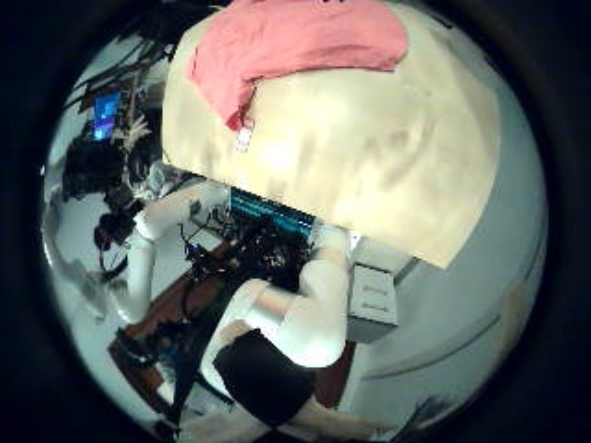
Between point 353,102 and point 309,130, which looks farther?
point 309,130

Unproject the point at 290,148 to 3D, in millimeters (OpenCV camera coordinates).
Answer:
(-2, -159, 300)

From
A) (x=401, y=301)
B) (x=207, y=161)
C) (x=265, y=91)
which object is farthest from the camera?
(x=401, y=301)

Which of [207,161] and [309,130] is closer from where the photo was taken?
[309,130]

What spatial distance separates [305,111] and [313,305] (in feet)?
1.163

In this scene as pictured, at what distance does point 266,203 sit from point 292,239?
5.88 inches

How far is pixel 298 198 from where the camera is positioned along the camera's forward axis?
0.350 metres

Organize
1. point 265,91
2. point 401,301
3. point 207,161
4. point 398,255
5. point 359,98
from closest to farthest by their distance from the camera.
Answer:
point 359,98, point 265,91, point 207,161, point 401,301, point 398,255

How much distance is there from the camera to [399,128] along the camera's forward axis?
7.56 inches

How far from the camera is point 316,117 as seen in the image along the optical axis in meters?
0.247

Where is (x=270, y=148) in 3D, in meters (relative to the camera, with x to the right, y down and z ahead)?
(-0.052, -0.169, 0.318)

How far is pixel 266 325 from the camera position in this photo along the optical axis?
0.478 feet

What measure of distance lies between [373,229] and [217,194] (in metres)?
0.506

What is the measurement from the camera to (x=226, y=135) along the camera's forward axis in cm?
34.5

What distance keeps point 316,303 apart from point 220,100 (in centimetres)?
50.4

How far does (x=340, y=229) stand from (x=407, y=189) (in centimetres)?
18.1

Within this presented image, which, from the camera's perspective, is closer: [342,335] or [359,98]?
[342,335]

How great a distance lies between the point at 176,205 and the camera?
332 mm

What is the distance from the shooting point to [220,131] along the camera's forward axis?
0.346 meters

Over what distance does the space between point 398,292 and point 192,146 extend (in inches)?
68.09

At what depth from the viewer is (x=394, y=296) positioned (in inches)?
35.33

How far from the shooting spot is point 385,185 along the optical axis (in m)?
0.254

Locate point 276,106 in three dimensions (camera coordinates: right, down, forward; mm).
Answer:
(-35, -255, 263)
